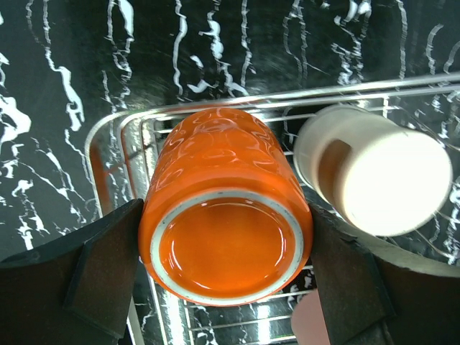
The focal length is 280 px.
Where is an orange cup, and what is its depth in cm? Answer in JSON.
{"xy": [226, 228], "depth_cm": 11.9}
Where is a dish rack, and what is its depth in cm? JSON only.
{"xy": [125, 143], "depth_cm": 25.1}
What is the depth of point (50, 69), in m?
0.227
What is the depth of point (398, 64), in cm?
24.9
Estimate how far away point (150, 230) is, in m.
0.116
